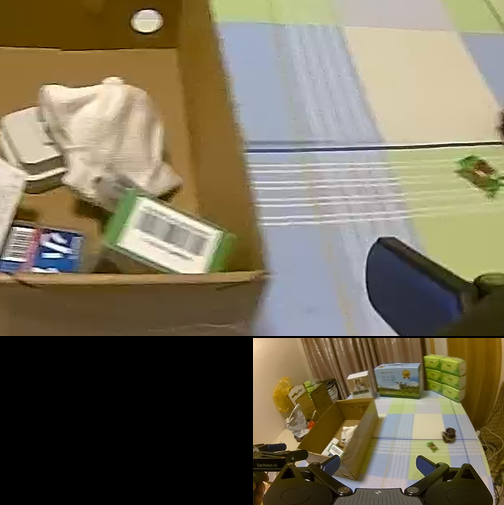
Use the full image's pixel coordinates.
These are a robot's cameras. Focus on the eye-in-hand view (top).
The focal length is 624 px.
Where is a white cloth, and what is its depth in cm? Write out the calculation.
Position in the image: (112, 134)
Edges: (63, 154), (160, 122)
Size in the image = √((160 - 63)² + (154 - 122)²) = 102 px
True size ≈ 7.4 cm
Distance = focal length · true size / size in the image = 624 · 7.4 / 102 = 45.3 cm
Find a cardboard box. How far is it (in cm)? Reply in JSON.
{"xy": [33, 136], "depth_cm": 44.9}
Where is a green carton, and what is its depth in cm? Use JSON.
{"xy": [170, 232], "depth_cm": 28.5}
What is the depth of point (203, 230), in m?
0.288
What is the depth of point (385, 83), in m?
0.578
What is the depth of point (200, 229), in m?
0.288
